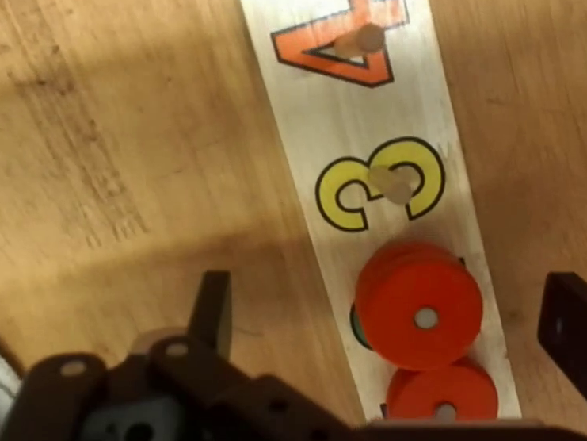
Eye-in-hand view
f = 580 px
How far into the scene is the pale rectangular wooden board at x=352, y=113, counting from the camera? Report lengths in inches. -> 7 in
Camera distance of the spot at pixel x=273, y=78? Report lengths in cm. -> 19 cm
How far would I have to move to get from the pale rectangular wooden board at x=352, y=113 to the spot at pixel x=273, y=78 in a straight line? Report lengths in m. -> 0.03 m
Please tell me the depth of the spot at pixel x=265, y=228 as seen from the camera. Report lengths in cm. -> 20 cm
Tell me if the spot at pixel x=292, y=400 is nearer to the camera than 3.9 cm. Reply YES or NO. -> NO
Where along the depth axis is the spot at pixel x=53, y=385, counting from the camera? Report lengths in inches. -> 4 in
